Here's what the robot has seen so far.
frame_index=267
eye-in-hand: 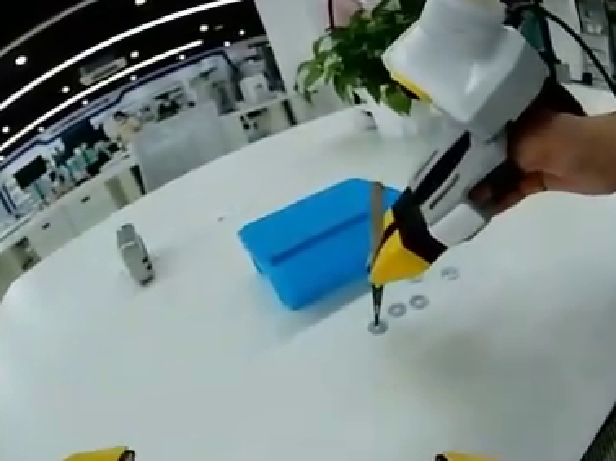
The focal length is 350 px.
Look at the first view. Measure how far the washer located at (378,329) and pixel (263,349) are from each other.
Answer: 10.4cm
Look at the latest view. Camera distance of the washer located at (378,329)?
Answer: 27.5cm
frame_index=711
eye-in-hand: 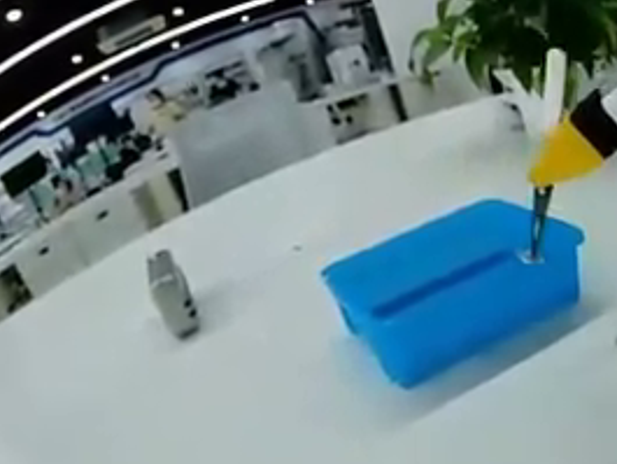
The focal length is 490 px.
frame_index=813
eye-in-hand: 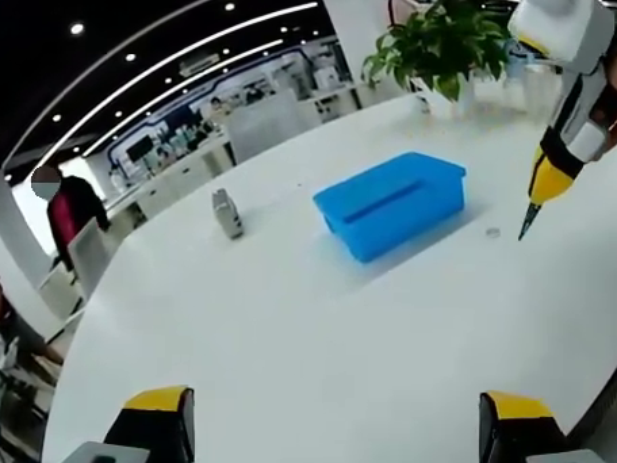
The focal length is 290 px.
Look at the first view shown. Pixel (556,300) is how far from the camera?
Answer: 23.9cm
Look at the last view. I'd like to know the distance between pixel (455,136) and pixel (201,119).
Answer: 509.7cm
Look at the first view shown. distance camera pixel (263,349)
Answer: 29.1cm
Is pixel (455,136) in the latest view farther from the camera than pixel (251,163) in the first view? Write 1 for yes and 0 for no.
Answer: 0
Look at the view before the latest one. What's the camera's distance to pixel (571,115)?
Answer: 20.9cm
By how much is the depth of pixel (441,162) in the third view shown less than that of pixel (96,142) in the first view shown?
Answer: 398.9cm
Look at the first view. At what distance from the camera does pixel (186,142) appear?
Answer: 163.8cm
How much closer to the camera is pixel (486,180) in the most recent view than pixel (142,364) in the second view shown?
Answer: 12.7cm
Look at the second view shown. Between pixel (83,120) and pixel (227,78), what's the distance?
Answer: 159.6cm
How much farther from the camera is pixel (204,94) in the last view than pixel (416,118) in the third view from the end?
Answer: 377.0cm
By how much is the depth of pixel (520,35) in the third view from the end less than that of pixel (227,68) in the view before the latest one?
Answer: 482.0cm
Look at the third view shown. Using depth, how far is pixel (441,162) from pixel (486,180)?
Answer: 9.3cm
